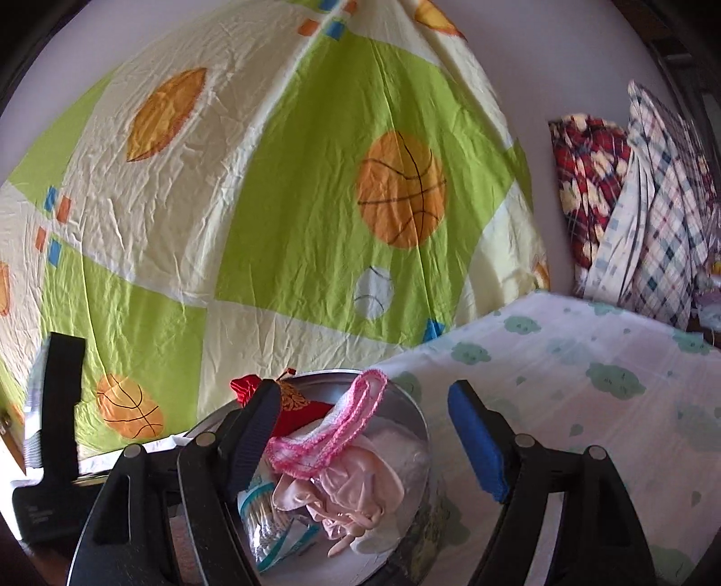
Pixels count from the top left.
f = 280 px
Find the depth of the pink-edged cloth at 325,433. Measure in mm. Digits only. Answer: 182
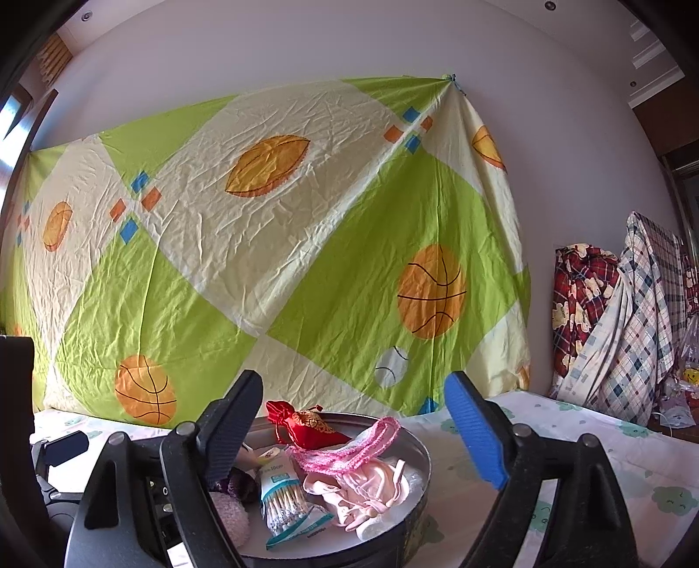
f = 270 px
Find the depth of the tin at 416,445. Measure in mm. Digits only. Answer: 241
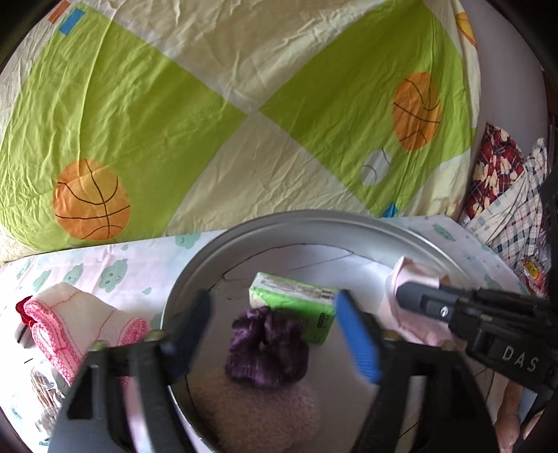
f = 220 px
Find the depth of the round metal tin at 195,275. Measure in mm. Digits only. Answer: 177
